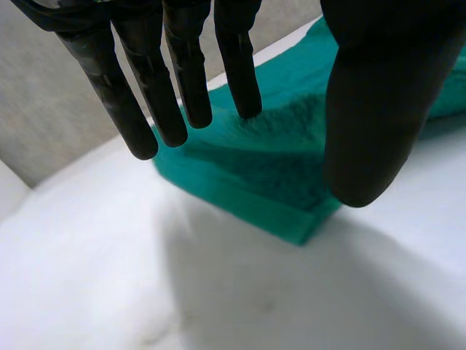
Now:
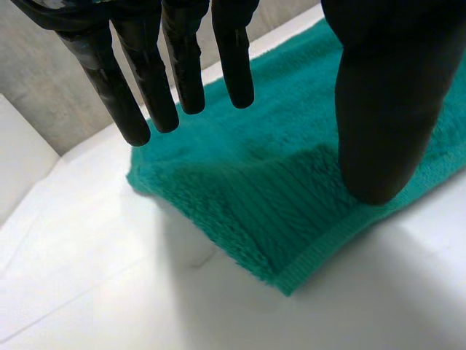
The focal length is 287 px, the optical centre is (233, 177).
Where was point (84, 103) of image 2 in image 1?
[56, 133]
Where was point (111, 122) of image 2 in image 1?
[86, 152]
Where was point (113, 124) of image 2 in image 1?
[87, 154]
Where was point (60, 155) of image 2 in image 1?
[31, 187]
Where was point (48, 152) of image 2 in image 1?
[17, 185]
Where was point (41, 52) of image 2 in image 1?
[11, 83]
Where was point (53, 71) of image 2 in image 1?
[23, 101]
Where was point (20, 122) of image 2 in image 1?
out of view
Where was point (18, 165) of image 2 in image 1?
out of view
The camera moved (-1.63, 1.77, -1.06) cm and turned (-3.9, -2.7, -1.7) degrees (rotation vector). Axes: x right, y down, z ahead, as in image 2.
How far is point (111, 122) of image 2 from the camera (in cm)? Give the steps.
In image 1: (86, 152)
Lens distortion: small
With the camera's turn undone = (86, 152) rotated by (3.9, 2.7, 1.7) degrees = (103, 129)
Shift in x = 103 - 111 = -8 px, too small to triangulate
Depth by eye ≈ 65.1 cm
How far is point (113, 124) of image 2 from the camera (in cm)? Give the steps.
In image 1: (87, 154)
Lens distortion: small
With the camera's turn undone = (87, 154) rotated by (3.9, 2.7, 1.7) degrees = (104, 131)
Shift in x = 104 - 113 = -9 px, too small to triangulate
Depth by eye ≈ 62.8 cm
